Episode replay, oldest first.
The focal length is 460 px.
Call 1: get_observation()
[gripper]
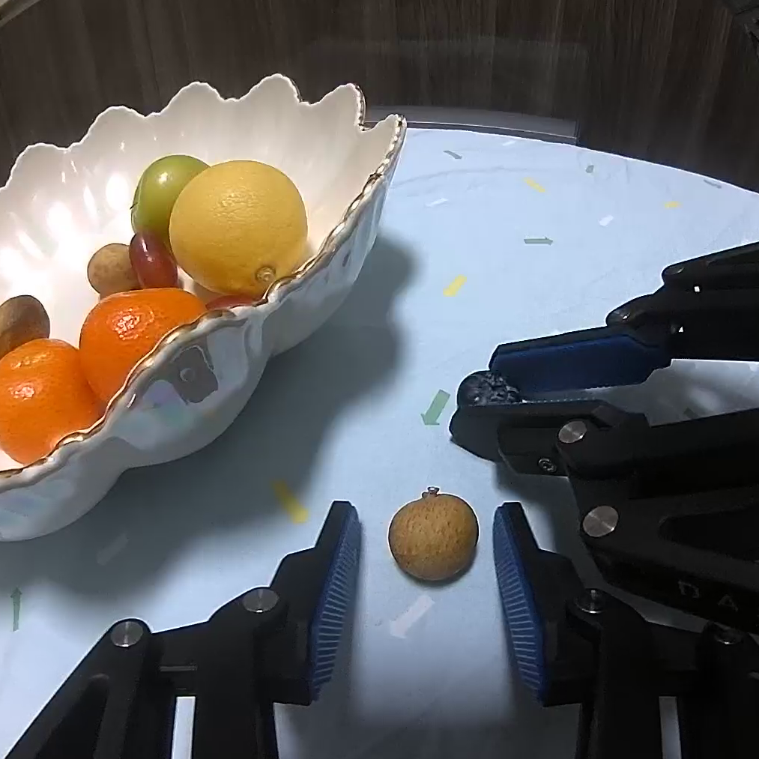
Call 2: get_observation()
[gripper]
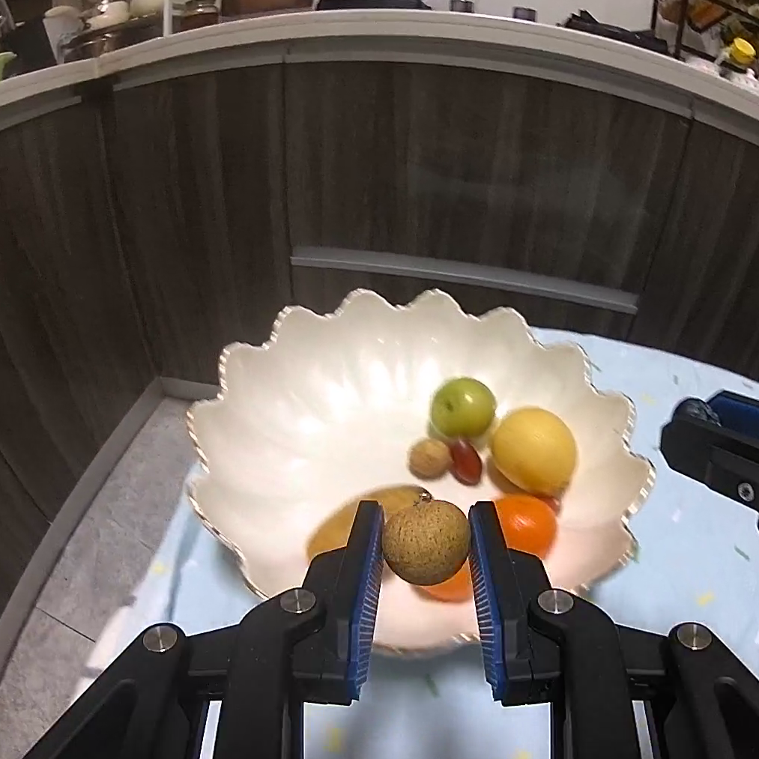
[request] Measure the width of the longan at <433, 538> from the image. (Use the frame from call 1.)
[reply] Best guess: 2.4 cm.
